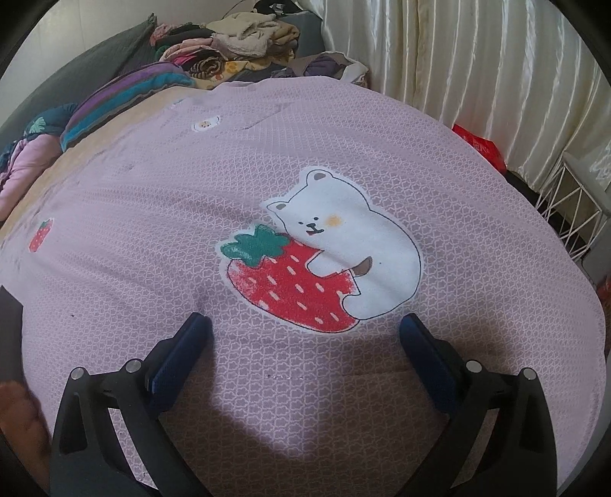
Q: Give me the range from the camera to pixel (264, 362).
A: ~7.9 cm
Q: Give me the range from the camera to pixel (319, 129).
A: ~16.0 cm
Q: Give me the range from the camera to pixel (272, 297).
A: ~9.3 cm
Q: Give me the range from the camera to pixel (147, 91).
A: ~62.5 cm
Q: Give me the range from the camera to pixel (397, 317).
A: ~8.7 cm
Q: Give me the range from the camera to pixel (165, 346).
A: ~6.7 cm
